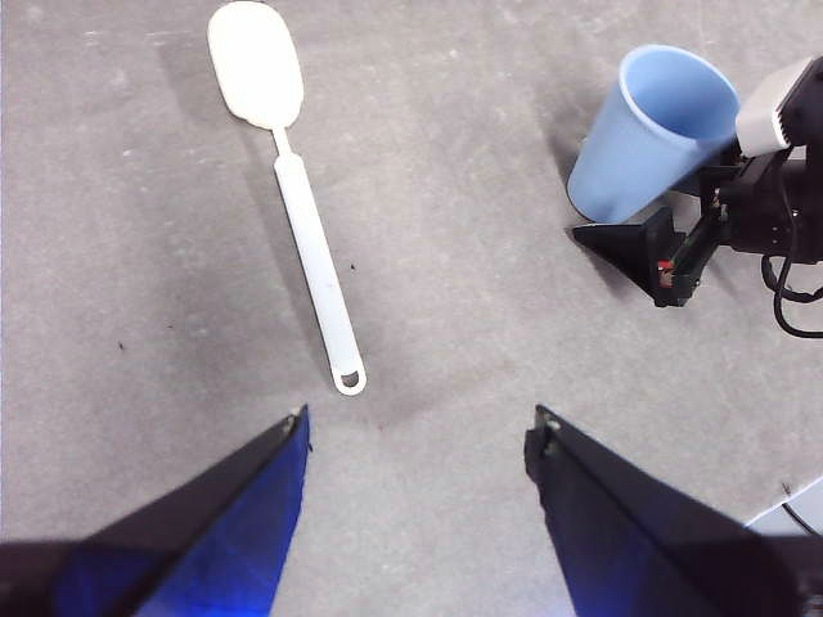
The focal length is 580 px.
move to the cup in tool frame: right 136 mm, then up 41 mm, then forward 271 mm
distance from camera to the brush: 378 mm
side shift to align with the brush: left 75 mm
